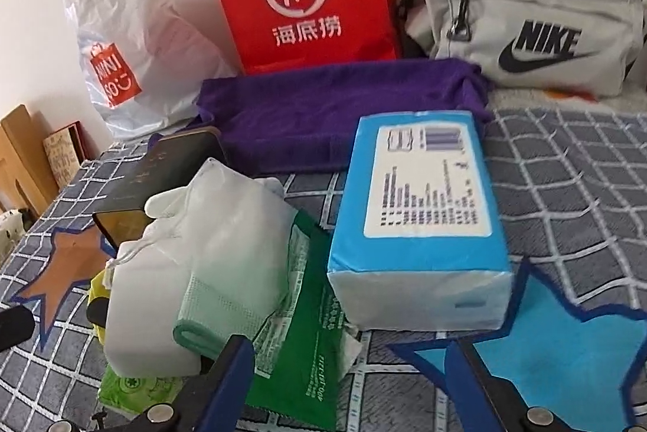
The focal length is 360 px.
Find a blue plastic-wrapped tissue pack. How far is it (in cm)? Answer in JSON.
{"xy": [418, 256], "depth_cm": 16.7}
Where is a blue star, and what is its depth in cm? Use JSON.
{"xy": [572, 360], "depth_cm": 16.2}
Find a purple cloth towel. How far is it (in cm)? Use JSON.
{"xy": [287, 120], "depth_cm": 41.4}
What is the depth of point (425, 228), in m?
0.18
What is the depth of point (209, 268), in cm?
19.0
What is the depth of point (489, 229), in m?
0.17
